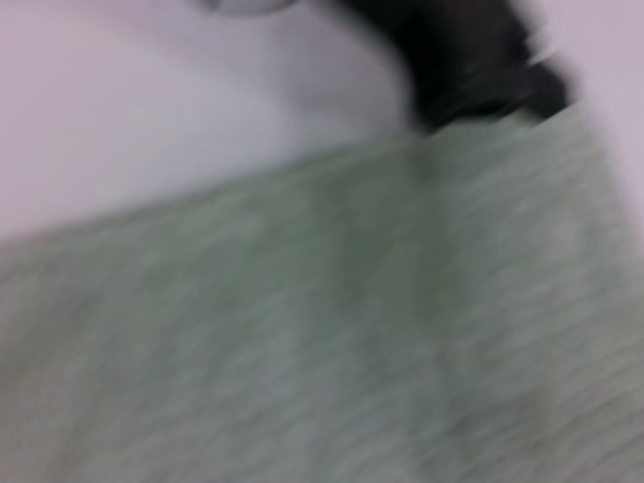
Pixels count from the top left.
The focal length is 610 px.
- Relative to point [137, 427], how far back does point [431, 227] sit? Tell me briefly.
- It's 4.1 centimetres deeper.
